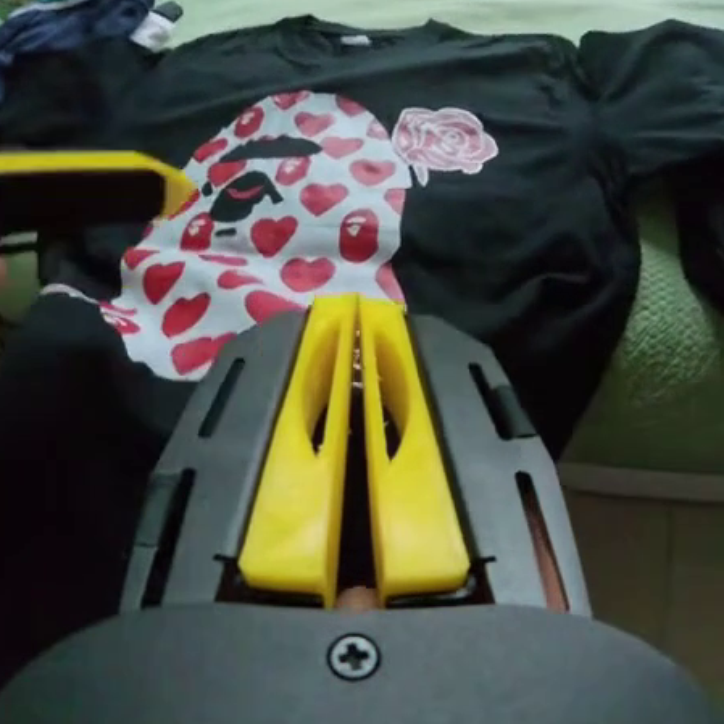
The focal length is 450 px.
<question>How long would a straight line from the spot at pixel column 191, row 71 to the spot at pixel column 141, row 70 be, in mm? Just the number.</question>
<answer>72</answer>
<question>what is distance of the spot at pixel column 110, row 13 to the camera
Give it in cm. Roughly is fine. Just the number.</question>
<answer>43</answer>
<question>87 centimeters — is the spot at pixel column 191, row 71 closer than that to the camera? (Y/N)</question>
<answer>Y</answer>
